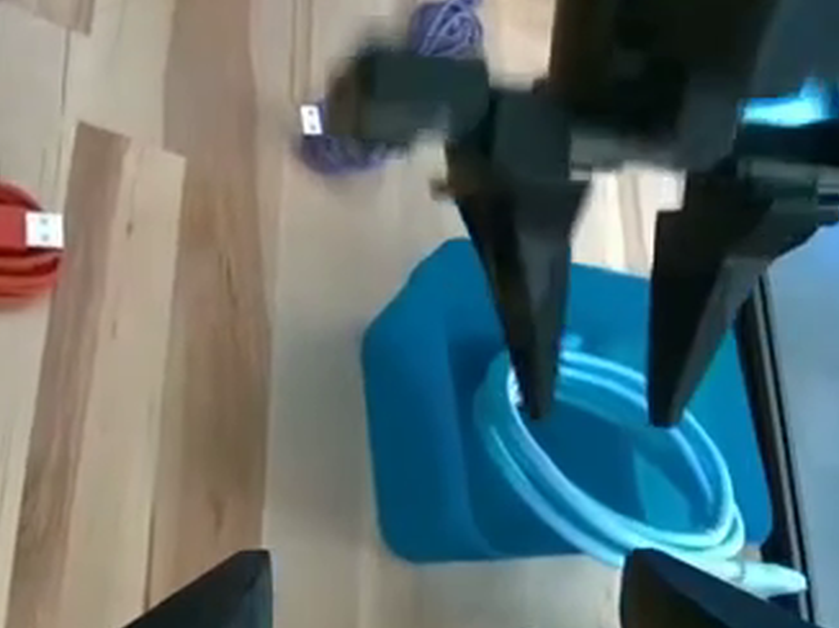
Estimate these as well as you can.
> Moving forward 12 inches along where it's aimed, does the hand stay short of the blue bin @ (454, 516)? (Y/N)
N
> Does the direction the gripper faces take it within 1 inch of the blue bin? (Y/N)
N
